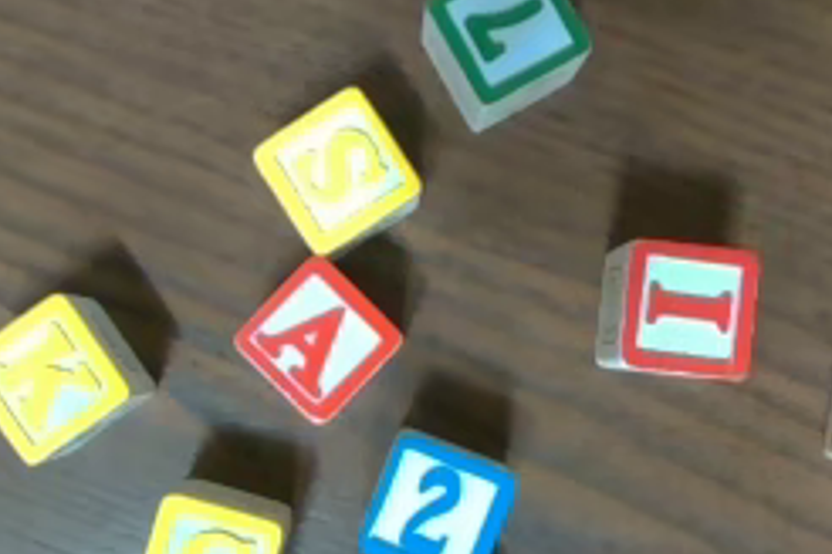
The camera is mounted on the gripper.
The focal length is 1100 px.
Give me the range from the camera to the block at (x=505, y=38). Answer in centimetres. 25.7 cm
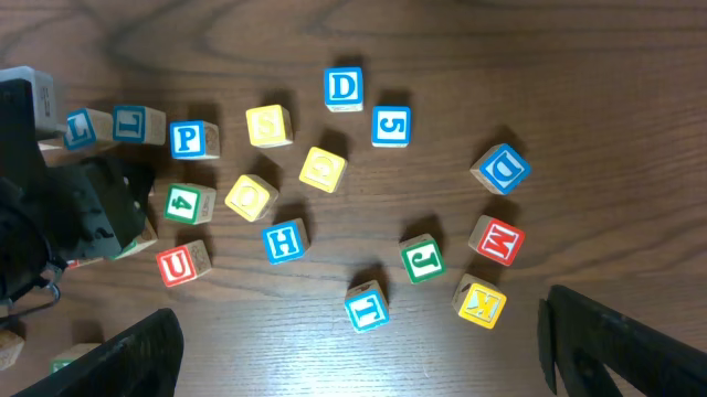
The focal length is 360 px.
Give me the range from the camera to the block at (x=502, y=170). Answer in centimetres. 28.2 cm
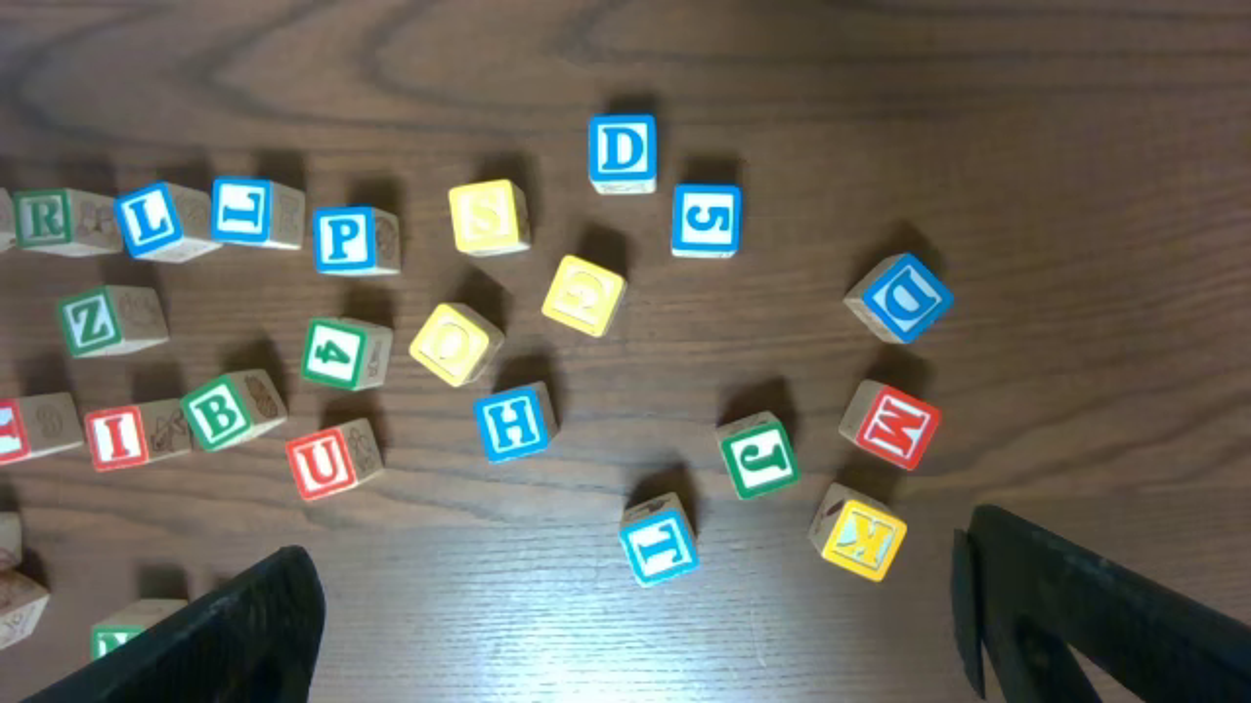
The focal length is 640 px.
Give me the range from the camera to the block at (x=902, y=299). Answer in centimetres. 28.2 cm
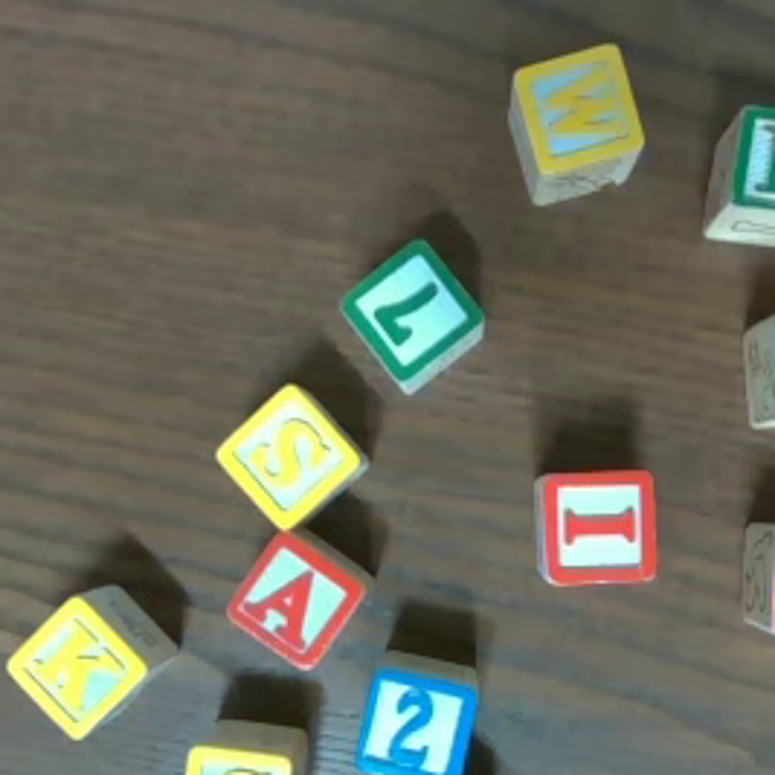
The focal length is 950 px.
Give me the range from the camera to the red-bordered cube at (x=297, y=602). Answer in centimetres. 26.1 cm
